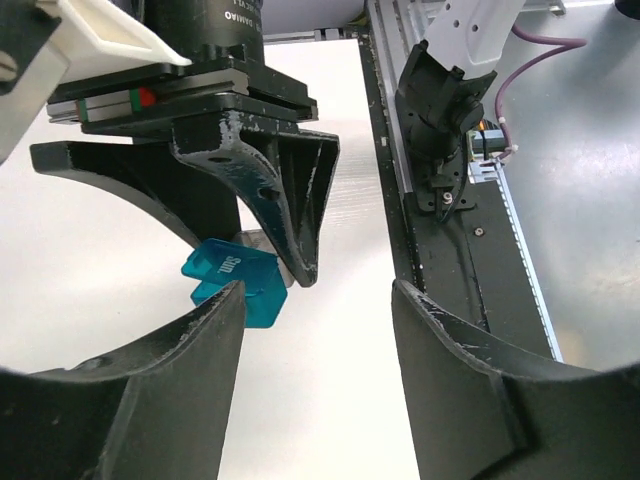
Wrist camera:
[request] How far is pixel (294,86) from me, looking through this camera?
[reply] around 170 mm
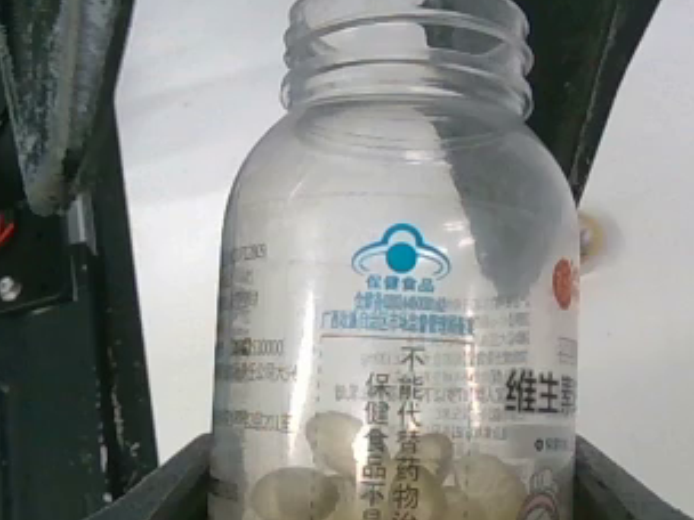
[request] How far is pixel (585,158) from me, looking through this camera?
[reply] around 163 mm
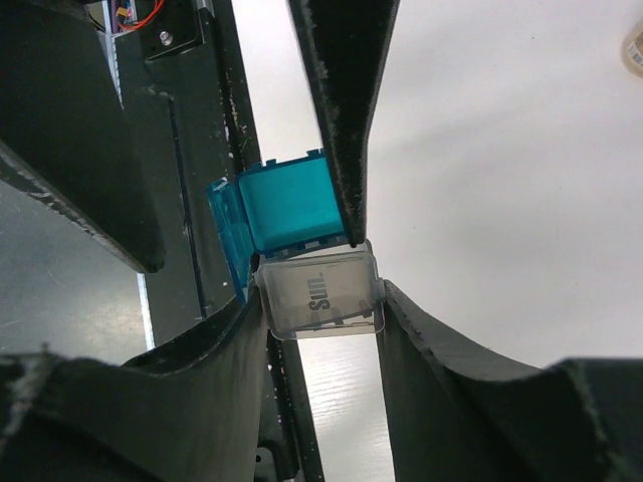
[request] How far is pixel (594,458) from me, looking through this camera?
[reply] around 34 mm
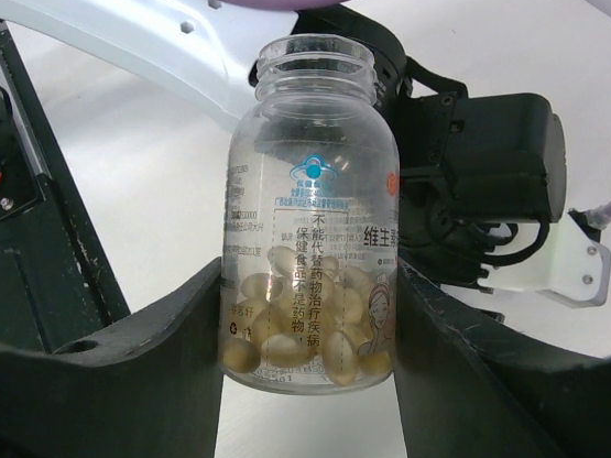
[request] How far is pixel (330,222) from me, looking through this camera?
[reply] around 106 mm
